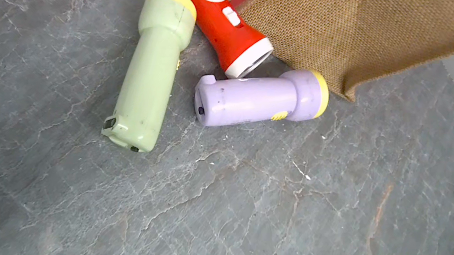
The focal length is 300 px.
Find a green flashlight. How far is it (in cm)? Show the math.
Pixel: (151, 74)
Edge pixels: (130, 62), (174, 77)
Apparent size = √((174 - 130)² + (77 - 62)²) = 46 px
Real size ≈ 3.5 cm
Distance from the camera = focal length × real size / apparent size = 300 × 3.5 / 46 = 22.8 cm
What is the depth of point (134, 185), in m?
0.23
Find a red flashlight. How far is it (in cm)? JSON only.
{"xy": [219, 15], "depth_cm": 26.7}
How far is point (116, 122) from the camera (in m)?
0.20
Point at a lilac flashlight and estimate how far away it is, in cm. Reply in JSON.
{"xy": [259, 98], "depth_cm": 25.6}
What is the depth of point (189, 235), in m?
0.23
